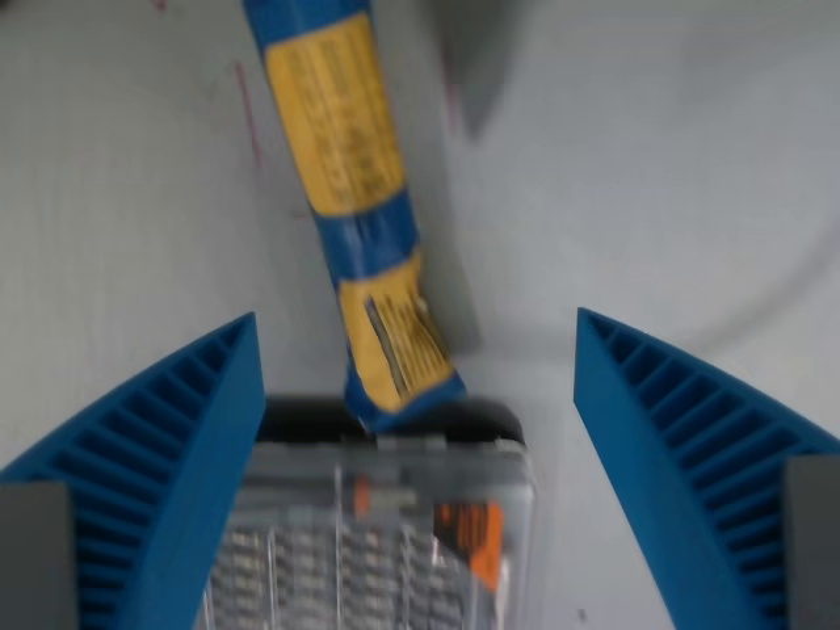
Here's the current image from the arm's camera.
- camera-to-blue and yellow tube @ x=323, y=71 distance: 22 centimeters
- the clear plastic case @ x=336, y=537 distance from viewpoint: 30 centimeters
